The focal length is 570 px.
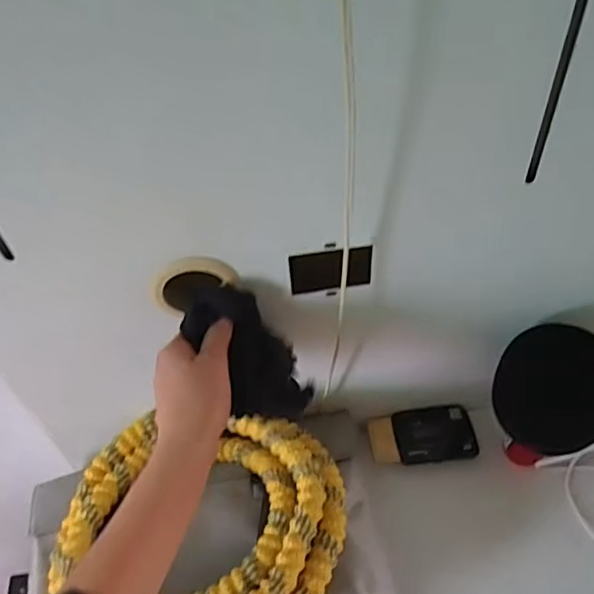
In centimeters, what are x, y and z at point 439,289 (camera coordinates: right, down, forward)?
(24.4, -1.3, 97.7)

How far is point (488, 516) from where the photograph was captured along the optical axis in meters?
0.61

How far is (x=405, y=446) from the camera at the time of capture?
651mm

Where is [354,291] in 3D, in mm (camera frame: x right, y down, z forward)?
(51, -4, 507)

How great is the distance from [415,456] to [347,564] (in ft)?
0.59

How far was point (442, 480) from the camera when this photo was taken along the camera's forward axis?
631mm

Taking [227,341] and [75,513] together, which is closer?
[227,341]

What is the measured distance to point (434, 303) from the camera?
3.228ft

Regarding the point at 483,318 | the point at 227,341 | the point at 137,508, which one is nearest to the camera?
the point at 137,508

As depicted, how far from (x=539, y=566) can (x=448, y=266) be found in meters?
0.51

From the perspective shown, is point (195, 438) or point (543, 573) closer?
point (195, 438)

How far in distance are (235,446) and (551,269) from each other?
0.57 metres

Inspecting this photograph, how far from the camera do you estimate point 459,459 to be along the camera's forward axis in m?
0.65

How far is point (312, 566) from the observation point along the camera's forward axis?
483 millimetres

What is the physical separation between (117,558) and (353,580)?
0.22 metres

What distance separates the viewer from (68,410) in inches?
23.43

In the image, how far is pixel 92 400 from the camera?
60.3cm

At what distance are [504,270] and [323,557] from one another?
59.8 cm

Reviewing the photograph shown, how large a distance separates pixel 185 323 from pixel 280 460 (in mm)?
168

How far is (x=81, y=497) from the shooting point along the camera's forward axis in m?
0.55

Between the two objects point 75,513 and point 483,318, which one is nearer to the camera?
point 75,513

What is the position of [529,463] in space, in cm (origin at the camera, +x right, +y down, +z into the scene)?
(25.8, 18.5, 63.4)

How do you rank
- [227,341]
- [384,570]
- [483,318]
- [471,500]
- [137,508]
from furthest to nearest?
1. [483,318]
2. [471,500]
3. [384,570]
4. [227,341]
5. [137,508]
